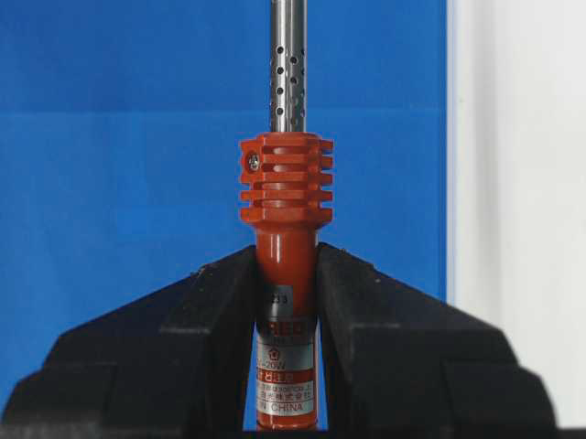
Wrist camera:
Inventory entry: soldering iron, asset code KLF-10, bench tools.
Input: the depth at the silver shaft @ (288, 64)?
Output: 15.1 centimeters.
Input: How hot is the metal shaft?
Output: I can't tell its temperature from the photo.
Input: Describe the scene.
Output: A tool with a red-orange handle and a perforated metal shaft, which looks like a soldering iron, is between two black gripper fingers. Behind it is a blue surface, with a pale strip along the right side.
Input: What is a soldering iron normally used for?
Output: Melting solder to join metal parts.
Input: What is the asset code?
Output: The asset code is KLF-10.
